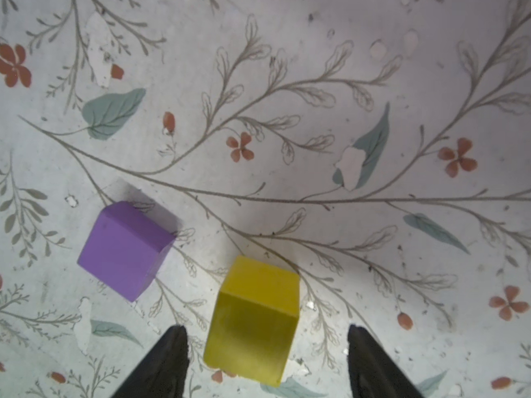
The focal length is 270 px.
Q1. Which way, left or right, should the purple cube near 128,245 be dragged across the image to reach the yellow-green block near 255,318?
A1. Right.

Q2. Is the purple cube near 128,245 too wide to go between the gripper's fingers at their full opening of 1.3 cm? (yes/no)
A2. Yes.

Q3. Fingers open to 1.5 cm. Is the yellow-green block near 255,318 narrow enough for them? (yes/no)
A3. No.

Q4. Moving the yellow-green block near 255,318 toward the purple cube near 128,245: up or down, as seen in the picture?
A4. Up.

